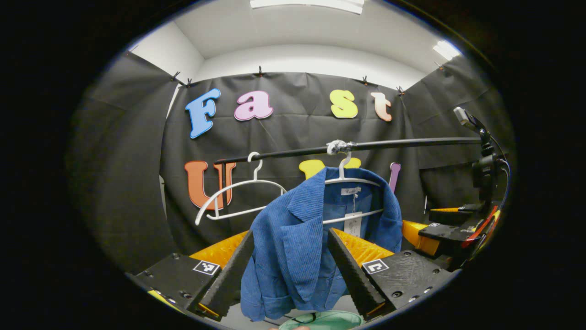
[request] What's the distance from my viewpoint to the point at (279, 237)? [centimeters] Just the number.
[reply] 21.4
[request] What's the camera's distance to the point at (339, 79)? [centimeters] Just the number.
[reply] 74.8
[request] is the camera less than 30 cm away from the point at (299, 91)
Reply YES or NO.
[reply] NO
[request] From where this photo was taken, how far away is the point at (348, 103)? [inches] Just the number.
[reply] 28.7
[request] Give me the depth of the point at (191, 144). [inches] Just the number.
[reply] 24.6
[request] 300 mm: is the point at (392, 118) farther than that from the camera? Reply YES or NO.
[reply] YES
